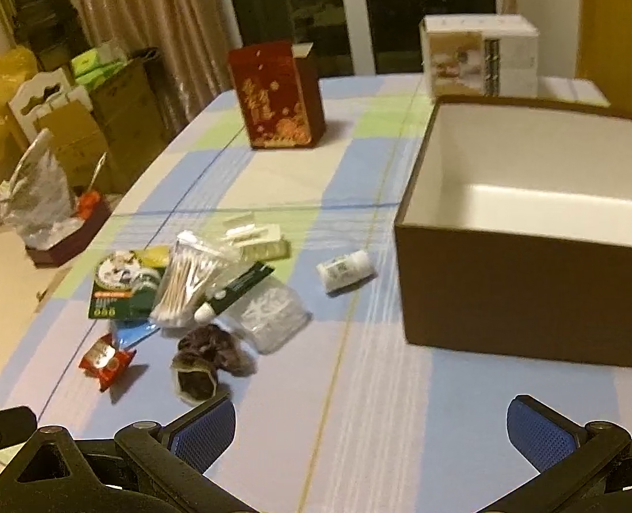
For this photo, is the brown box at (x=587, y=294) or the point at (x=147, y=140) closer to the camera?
The brown box at (x=587, y=294), it seems.
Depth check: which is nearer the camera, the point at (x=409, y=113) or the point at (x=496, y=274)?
Closer: the point at (x=496, y=274)
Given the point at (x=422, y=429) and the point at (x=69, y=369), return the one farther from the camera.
The point at (x=69, y=369), by depth.
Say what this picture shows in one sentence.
Two black gripper jaws with blue pads reach over a table holding a cluster of small items, including a pack of cotton swabs, next to a large open brown box with a white interior, with a red box and a white box farther back.
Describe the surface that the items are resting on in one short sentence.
The items are on a table covered with a checked cloth in blue, green, white and pale pink.
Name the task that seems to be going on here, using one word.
Packing
